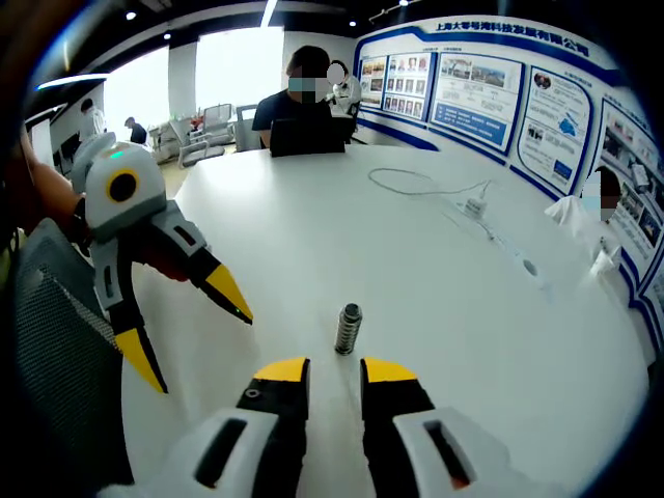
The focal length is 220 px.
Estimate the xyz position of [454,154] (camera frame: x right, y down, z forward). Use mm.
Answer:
(1386, -1189, 2077)

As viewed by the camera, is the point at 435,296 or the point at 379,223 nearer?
the point at 435,296

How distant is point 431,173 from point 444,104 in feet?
7.57

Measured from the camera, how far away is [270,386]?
7.7 cm

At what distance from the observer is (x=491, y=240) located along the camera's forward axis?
12.91 inches

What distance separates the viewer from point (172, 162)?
309.8 centimetres

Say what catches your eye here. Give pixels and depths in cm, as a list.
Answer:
- pin [353,311]: 13.6 cm

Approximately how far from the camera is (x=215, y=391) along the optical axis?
129mm

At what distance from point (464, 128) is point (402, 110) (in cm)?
121.5

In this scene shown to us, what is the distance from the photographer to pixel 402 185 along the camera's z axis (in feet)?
1.50

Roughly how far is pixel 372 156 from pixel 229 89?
13.608ft

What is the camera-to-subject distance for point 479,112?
1524 millimetres

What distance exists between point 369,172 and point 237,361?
0.48 m

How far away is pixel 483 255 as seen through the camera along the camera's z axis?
0.29m

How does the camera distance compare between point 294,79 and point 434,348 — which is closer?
point 434,348

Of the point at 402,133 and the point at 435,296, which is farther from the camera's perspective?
the point at 402,133

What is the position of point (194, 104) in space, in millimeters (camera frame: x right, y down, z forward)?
(-2681, -2879, 2731)

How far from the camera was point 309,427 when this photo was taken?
0.395ft
